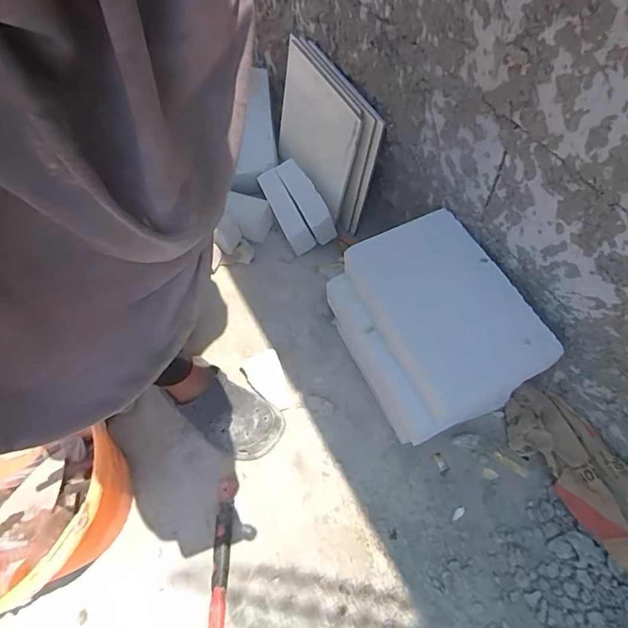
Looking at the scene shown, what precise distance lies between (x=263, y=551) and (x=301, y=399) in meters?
0.246

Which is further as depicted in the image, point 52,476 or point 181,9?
point 52,476

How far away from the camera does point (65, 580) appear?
79.0 centimetres

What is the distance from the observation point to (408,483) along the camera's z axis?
0.809 m

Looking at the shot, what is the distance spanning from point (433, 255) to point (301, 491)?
0.450 meters

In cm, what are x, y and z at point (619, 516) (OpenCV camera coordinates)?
(41.9, 27.5, 68.4)

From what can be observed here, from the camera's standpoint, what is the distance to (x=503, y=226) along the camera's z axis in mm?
697

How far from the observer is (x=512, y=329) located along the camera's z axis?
0.699 metres

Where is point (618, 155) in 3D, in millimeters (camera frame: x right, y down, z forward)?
(304, -159, 463)

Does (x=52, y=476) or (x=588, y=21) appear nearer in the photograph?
(x=588, y=21)

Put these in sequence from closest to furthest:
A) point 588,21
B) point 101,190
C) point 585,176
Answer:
point 101,190
point 588,21
point 585,176

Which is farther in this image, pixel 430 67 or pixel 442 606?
pixel 442 606

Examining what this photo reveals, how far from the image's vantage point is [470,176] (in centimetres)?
69.8

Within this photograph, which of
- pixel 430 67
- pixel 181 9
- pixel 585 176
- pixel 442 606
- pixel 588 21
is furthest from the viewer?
pixel 442 606

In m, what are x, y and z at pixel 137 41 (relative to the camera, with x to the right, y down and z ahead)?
(-0.053, -0.082, 0.135)

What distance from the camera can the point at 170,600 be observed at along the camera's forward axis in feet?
2.500

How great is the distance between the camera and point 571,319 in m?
0.671

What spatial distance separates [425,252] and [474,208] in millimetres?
104

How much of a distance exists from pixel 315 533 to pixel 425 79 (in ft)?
2.364

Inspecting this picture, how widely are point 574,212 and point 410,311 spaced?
0.273 m

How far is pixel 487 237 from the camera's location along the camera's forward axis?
0.741 m

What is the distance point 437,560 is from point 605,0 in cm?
74.0

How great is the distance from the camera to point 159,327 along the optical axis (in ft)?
0.910
